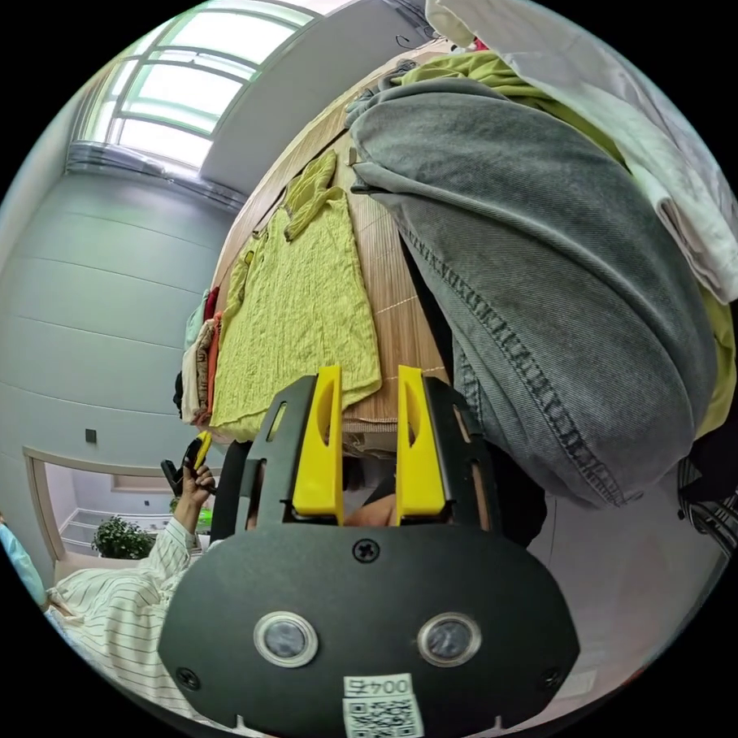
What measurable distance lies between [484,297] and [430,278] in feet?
0.18

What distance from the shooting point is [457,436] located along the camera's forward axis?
77 mm

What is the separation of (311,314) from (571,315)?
0.967ft

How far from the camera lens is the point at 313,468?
6.8 centimetres

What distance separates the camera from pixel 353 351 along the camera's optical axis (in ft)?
0.78

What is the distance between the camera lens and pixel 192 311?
5.697 ft

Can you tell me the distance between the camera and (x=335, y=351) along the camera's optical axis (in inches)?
10.38

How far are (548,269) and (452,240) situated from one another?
6.4 cm

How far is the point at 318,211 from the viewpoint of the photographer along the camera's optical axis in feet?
1.27

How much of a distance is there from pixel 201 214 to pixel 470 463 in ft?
10.23

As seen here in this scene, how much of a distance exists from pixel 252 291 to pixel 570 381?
69.8 centimetres

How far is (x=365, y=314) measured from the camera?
22.8cm

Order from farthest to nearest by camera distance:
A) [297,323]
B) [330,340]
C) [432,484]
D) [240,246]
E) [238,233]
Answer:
[238,233], [240,246], [297,323], [330,340], [432,484]

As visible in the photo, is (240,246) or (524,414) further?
(240,246)

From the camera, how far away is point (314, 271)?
337mm

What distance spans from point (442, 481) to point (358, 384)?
0.534 ft

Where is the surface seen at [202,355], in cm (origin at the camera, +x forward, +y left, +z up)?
(73.0, 63.3, 5.6)

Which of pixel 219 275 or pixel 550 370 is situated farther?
pixel 219 275

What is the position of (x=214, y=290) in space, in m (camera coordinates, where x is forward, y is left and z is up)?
(1.088, 0.883, 0.455)

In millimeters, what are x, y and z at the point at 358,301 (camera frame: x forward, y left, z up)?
(235, 11, 72)

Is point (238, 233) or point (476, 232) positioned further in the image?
point (238, 233)

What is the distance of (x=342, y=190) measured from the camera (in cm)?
34.3

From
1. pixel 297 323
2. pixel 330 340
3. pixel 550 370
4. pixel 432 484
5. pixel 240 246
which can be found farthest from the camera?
pixel 240 246
